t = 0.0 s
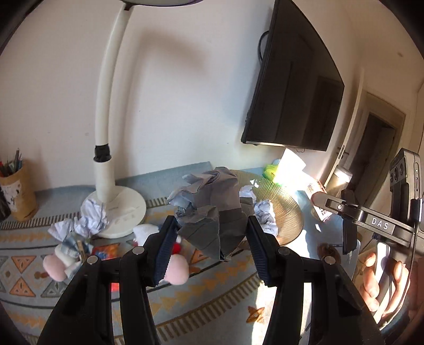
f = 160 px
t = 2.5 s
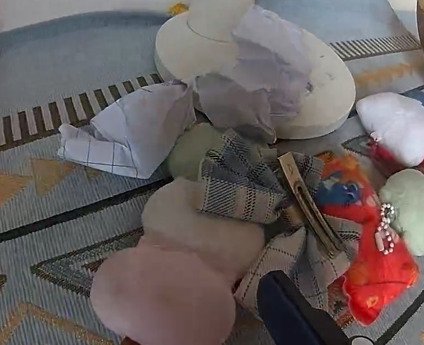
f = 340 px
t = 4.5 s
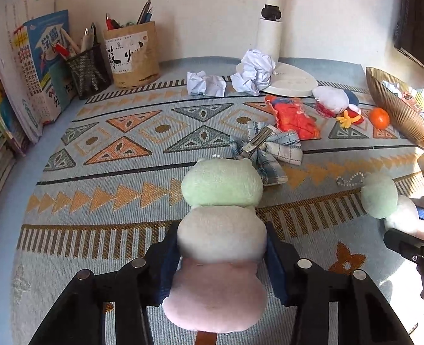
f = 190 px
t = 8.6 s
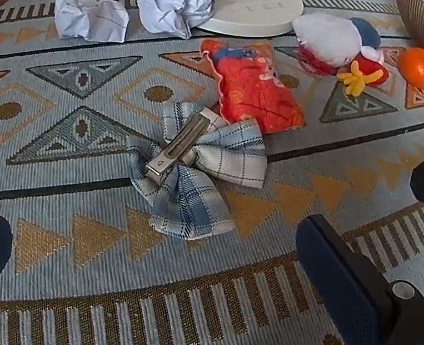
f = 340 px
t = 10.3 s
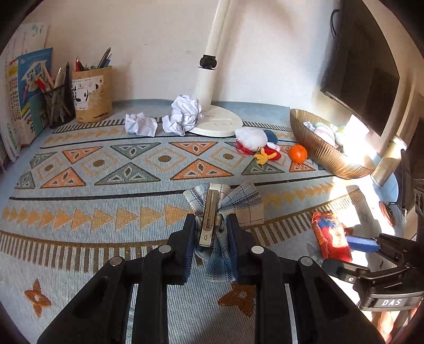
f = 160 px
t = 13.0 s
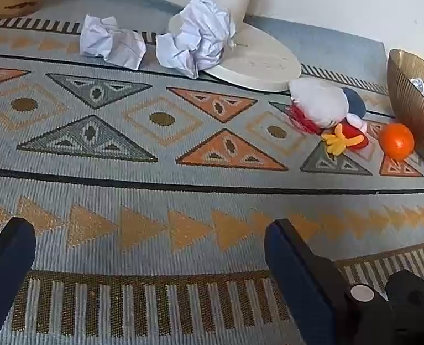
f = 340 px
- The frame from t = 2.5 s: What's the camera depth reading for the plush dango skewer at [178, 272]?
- roughly 11.8 centimeters
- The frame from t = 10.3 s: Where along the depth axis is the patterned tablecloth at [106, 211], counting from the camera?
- roughly 14.5 centimeters
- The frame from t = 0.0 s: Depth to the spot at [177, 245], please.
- roughly 28.4 centimeters
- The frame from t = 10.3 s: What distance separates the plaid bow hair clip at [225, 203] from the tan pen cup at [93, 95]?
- roughly 32.9 centimeters
